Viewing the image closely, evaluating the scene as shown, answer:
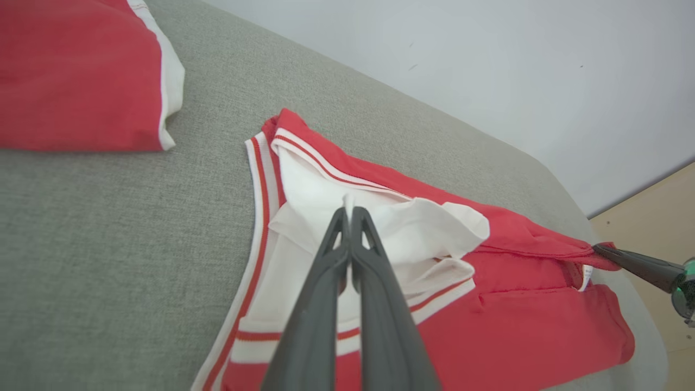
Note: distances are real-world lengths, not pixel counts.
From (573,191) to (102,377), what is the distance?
138.6cm

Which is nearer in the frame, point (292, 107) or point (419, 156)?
point (292, 107)

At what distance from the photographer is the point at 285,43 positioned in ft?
1.035

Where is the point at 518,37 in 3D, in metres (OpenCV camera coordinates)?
(0.363, -0.311, 0.531)

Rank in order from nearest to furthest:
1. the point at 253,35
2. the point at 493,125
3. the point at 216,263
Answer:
1. the point at 216,263
2. the point at 253,35
3. the point at 493,125

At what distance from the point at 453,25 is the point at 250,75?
1.489ft

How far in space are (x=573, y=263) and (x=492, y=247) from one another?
0.458 feet

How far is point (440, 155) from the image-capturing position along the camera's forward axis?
0.310m

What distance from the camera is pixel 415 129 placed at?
0.322 meters

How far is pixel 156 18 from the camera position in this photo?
21.8 cm

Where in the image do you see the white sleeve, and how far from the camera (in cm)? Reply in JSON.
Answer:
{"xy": [412, 228], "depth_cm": 16.1}

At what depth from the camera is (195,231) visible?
0.433 feet

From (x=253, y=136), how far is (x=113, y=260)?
0.106 m

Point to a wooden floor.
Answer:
[651, 207]

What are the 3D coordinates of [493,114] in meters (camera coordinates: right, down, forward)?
(0.390, -0.189, 0.681)

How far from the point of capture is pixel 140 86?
0.433 ft

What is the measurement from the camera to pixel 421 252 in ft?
0.542

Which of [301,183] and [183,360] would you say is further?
[301,183]

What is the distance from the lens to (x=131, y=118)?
12.6cm
